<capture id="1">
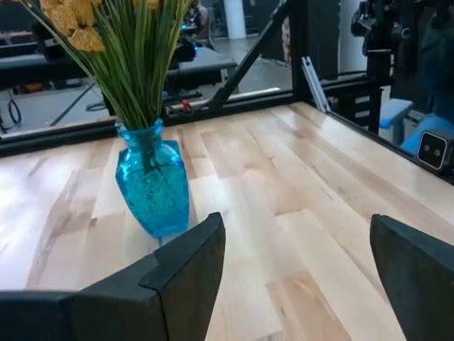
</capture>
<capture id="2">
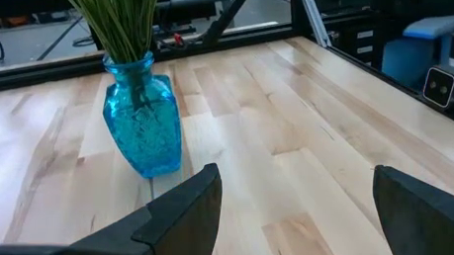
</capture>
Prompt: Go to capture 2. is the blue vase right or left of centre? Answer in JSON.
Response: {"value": "left"}

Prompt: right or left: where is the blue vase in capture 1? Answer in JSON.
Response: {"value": "left"}

